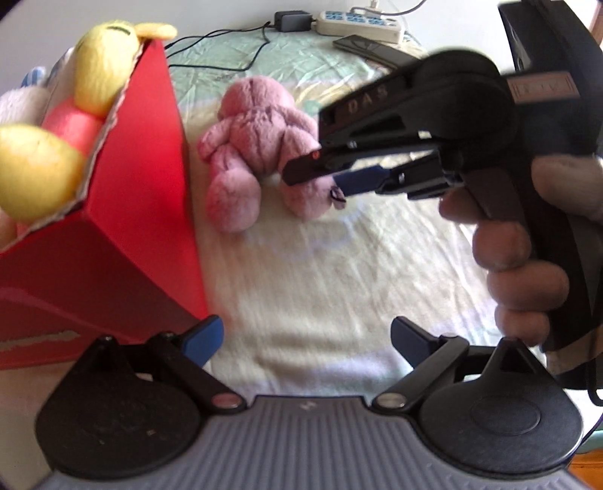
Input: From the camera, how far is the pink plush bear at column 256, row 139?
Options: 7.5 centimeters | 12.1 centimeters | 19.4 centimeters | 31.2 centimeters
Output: 19.4 centimeters
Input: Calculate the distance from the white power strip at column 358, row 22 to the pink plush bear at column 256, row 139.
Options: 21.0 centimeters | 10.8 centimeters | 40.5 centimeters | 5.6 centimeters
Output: 40.5 centimeters
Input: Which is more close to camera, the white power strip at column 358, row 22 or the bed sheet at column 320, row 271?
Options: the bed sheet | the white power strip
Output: the bed sheet
